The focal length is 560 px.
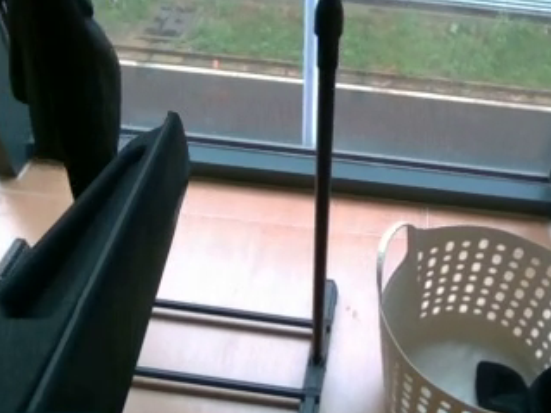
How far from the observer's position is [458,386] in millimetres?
1038

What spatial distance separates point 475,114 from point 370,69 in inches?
11.60

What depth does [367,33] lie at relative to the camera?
1.20 m

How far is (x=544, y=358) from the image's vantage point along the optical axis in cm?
98.6

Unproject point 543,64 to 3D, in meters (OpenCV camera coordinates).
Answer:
(0.618, -0.326, 1.200)

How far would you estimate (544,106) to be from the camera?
1273mm

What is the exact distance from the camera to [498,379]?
96.7 centimetres

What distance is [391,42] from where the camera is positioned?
1212 millimetres

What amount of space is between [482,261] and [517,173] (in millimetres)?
495

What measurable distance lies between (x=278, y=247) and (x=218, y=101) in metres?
0.40

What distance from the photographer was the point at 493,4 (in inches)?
43.89

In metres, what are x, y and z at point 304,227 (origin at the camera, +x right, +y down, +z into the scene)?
(0.073, 0.046, 1.306)

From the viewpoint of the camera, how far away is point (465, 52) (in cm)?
120.9

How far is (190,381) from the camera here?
1.08 meters

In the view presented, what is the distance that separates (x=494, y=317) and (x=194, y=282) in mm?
616

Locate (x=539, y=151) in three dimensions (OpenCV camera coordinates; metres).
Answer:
(0.688, -0.142, 1.369)

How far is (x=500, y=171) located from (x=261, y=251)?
66.0 centimetres
